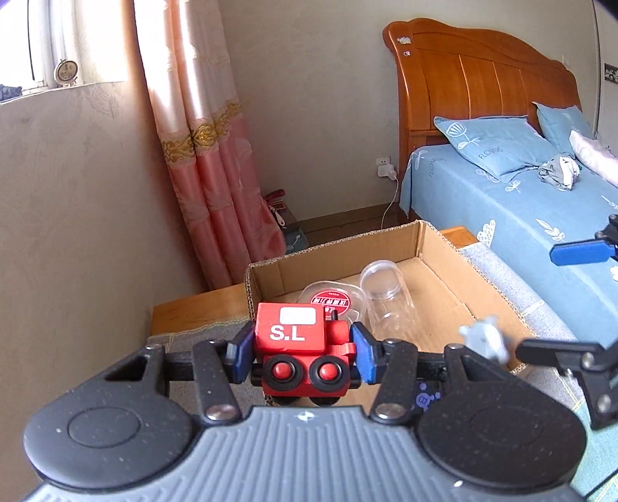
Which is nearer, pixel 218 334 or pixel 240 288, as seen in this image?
pixel 218 334

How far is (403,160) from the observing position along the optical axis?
1259mm

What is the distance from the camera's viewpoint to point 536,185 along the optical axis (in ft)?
2.637

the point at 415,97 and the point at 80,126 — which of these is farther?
the point at 415,97

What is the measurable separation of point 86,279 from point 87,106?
0.804ft

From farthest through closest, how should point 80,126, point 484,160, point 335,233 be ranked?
point 335,233
point 484,160
point 80,126

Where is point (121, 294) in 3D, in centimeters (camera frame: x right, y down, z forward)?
(-24.9, 4.7, 32.9)

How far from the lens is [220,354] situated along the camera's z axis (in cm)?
10.1

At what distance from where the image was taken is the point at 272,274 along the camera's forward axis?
1.176ft

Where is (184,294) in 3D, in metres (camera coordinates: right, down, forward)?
(-0.266, 0.077, 0.589)

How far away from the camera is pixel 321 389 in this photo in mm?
112

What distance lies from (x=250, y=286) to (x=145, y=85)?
0.552 meters

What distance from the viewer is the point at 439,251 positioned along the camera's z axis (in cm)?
35.4

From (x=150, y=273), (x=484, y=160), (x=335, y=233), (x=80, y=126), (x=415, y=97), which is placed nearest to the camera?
(x=80, y=126)

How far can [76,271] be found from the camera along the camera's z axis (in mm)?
238

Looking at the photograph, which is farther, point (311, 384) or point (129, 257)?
point (129, 257)

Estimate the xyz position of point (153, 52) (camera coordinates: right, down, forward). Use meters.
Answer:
(-0.294, -0.397, 0.390)

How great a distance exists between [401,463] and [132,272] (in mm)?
435

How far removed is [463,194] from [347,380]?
0.983 meters

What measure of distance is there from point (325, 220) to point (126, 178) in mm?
1165

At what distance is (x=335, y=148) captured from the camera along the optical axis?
1287mm

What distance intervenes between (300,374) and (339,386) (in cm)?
1.7

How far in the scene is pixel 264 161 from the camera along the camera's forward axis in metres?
1.252
